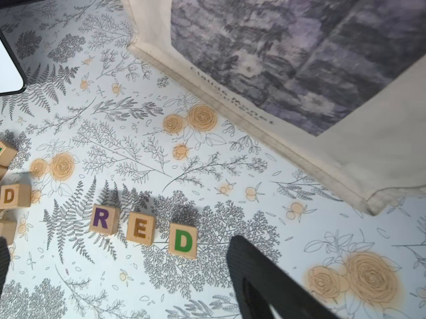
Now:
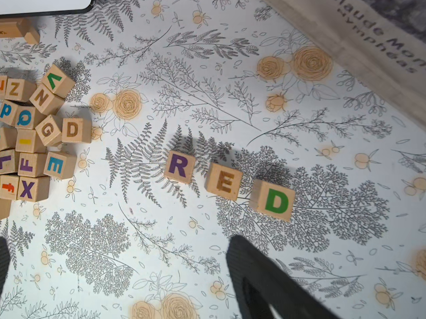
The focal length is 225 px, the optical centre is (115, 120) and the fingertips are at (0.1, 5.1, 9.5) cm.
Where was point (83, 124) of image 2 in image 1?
[20, 189]
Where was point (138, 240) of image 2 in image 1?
[74, 302]
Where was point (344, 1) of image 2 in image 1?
[199, 74]
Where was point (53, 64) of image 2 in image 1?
out of view
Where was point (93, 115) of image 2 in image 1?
[32, 179]
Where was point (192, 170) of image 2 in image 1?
[117, 221]
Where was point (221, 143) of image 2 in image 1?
[142, 192]
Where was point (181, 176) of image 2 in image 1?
[104, 228]
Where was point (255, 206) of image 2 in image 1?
[169, 248]
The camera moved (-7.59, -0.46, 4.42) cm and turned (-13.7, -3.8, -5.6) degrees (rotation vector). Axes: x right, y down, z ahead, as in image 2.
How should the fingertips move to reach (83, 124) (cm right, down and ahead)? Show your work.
Same point in image 1: (20, 189)
Lens distortion: small
With the camera's turn undone = (20, 189) rotated by (13.7, 3.8, 5.6) degrees = (37, 124)
Disparity in x = 37 - 83 = -46 px
Pixels from centre = 37 - 115 = -78 px
Depth = (focal length · move right - pixels from centre · move ahead) / disparity = (225 · (-7.59) - (-78) · 4.42) / (-46) = (-1707.75 - (-344.76)) / (-46) = -1362.99 / (-46) = 29.6 cm
Right of the camera ≈ -4.1 cm
Down from the camera ≈ 0.4 cm
From the fingertips = (right, down, depth) - fingertips = (-4.1, 0.4, 29.6) - (0.1, 5.1, 9.5) = (-4.2, -4.7, 20.1) cm
Would closing now pinch that exact spot? no
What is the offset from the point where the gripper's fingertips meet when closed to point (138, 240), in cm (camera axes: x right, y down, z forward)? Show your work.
Same point in image 1: (74, 302)
Lens distortion: small
With the camera's turn undone = (74, 302) rotated by (13.7, 3.8, 5.6) degrees = (81, 222)
Disparity in x = 81 - 138 = -57 px
Pixels from centre = 81 - 115 = -34 px
Depth = (focal length · move right - pixels from centre · move ahead) / disparity = (225 · (-7.59) - (-34) · 4.42) / (-57) = (-1707.75 - (-150.28)) / (-57) = -1557.47 / (-57) = 27.3 cm
Right of the camera ≈ 2.8 cm
Down from the camera ≈ 13.6 cm
From the fingertips = (right, down, depth) - fingertips = (2.8, 13.6, 27.3) - (0.1, 5.1, 9.5) = (2.7, 8.5, 17.8) cm
Would closing now pinch that exact spot? no
